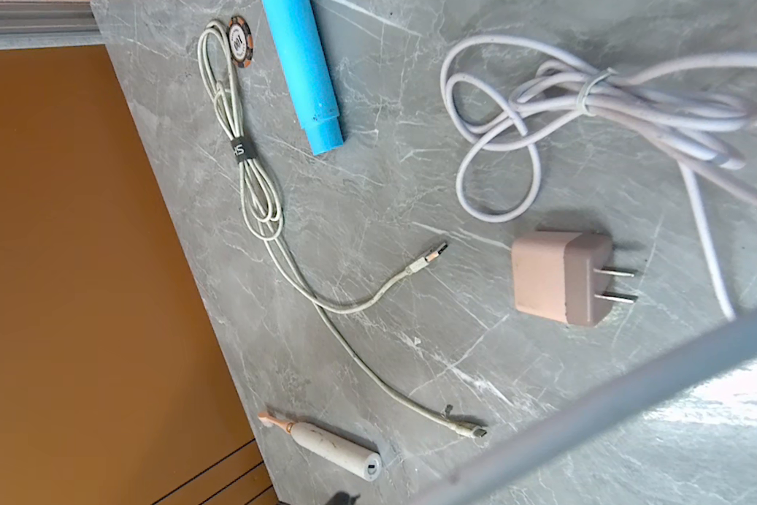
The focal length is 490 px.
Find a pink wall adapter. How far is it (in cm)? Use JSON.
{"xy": [562, 278], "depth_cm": 25.2}
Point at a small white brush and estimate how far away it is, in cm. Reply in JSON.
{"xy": [332, 449], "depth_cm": 50.1}
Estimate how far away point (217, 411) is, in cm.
73.2
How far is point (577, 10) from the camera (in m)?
0.23
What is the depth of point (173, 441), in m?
0.69
